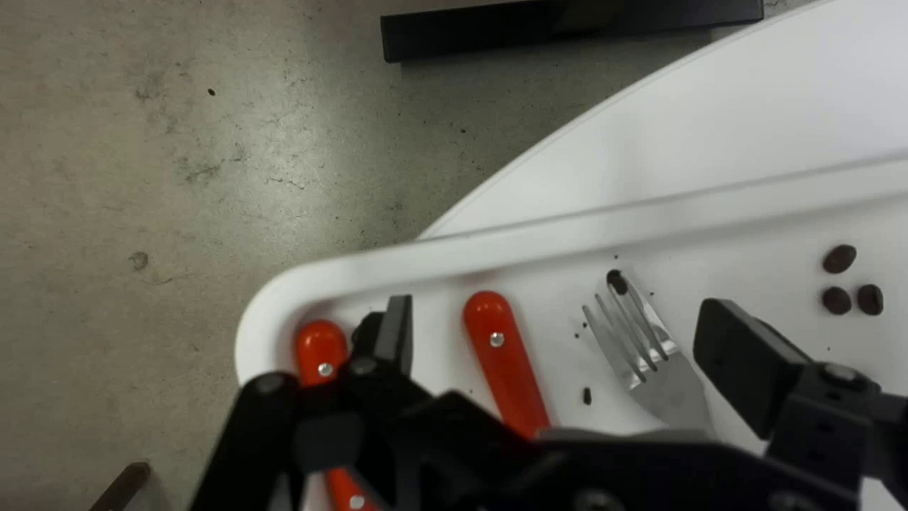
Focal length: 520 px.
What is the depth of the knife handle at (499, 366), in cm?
17.7
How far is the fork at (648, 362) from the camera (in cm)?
19.7
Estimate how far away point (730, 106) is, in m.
0.191
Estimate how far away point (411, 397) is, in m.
0.103
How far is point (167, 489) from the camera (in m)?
0.960
